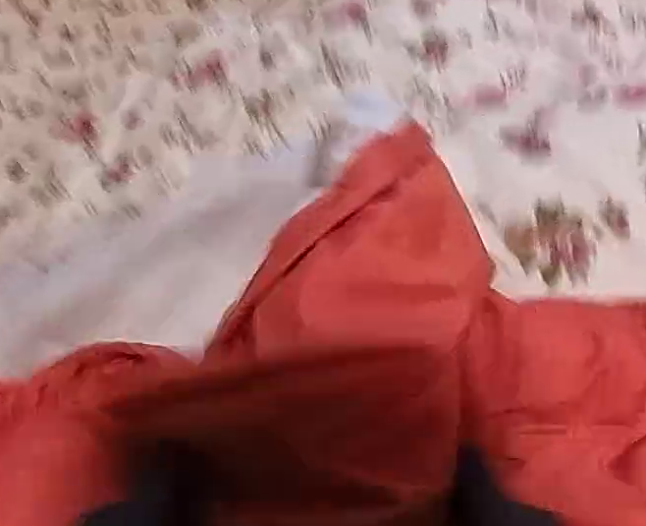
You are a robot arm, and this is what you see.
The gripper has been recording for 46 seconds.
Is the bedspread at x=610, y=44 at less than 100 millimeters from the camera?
No
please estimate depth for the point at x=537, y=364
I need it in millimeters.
Somewhere near 118 millimeters.
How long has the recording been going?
46 seconds
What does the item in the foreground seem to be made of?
Thin, smooth fabric
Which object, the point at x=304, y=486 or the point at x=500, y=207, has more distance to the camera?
It's the point at x=500, y=207.
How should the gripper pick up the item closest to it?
Pinch a raised fold of the red fabric and lift slowly, without catching the bedding underneath.
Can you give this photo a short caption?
Red garment or cloth on flowery bedding
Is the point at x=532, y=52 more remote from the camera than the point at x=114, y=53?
No
